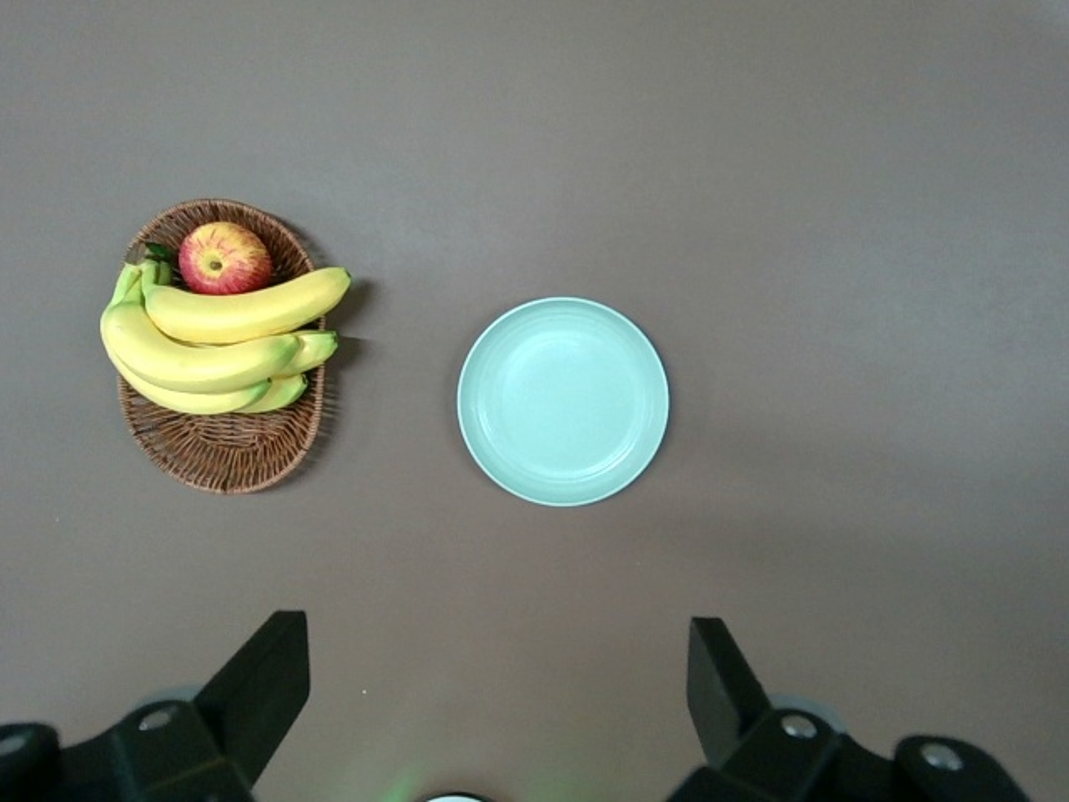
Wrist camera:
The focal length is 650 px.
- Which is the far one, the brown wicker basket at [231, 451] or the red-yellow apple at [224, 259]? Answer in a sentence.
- Of the brown wicker basket at [231, 451] and the red-yellow apple at [224, 259], the one with the larger depth is the brown wicker basket.
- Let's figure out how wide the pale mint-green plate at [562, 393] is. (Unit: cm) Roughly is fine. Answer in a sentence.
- Side to side, the width of the pale mint-green plate at [562, 393] is about 20 cm.
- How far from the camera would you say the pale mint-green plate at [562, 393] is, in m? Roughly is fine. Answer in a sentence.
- The pale mint-green plate at [562, 393] is at a depth of 0.63 m.
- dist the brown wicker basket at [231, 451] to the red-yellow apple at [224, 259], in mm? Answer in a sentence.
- Measured point to point, the brown wicker basket at [231, 451] and the red-yellow apple at [224, 259] are 200 mm apart.
